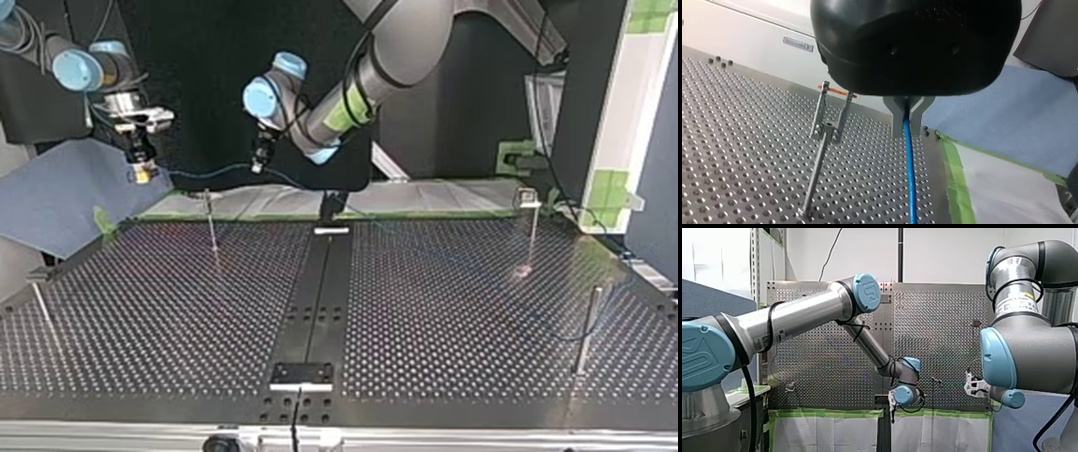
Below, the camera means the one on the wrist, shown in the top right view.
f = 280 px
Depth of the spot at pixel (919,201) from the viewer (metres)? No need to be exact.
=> Looks like 0.44m.
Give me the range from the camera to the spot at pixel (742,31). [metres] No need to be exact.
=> 1.10m.
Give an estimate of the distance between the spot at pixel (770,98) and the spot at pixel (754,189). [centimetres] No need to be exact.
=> Roughly 27cm in a straight line.
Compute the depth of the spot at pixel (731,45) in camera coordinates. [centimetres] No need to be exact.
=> Around 113cm.
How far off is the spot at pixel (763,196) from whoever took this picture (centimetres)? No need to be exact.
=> Around 35cm.
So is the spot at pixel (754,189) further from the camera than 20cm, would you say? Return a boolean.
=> true
